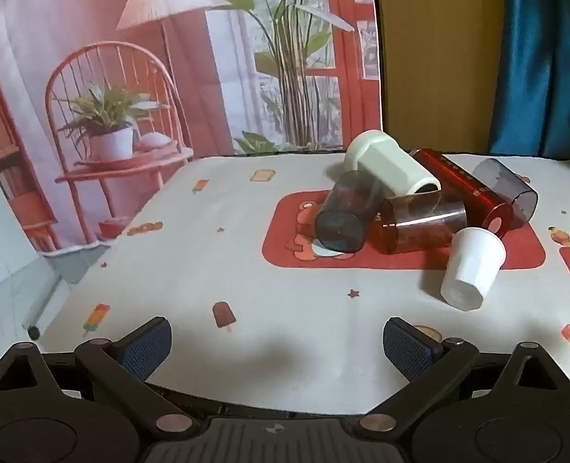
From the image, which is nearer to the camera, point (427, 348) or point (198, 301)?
point (427, 348)

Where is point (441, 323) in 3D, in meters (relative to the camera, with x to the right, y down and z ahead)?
(0.156, 0.090, 0.312)

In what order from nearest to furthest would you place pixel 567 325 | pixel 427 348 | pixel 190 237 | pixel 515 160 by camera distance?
pixel 427 348, pixel 567 325, pixel 190 237, pixel 515 160

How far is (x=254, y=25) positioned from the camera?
0.682 meters

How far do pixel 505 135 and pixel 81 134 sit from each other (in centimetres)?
102.9

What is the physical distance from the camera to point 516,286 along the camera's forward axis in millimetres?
328

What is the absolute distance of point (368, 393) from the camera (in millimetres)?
266

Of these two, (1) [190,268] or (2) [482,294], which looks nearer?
(2) [482,294]

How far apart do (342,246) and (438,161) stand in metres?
0.208

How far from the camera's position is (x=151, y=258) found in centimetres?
45.1

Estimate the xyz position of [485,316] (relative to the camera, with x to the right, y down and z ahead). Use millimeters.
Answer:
(206, 86, 306)

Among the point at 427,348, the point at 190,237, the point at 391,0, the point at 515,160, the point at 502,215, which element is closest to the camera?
the point at 427,348

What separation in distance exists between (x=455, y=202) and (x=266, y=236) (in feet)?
0.800

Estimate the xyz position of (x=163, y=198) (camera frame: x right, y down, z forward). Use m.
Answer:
(-0.217, -0.061, 0.596)

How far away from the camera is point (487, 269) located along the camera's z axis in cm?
29.7

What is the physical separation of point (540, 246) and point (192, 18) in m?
0.799

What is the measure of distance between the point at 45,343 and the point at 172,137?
637 mm

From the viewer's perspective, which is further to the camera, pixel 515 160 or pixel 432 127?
pixel 432 127

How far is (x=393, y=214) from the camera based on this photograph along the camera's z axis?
0.372 m

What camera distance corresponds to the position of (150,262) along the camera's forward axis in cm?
44.6

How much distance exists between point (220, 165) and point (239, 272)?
33.0 cm

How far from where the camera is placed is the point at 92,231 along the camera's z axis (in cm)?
100.8

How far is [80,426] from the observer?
5.1 cm
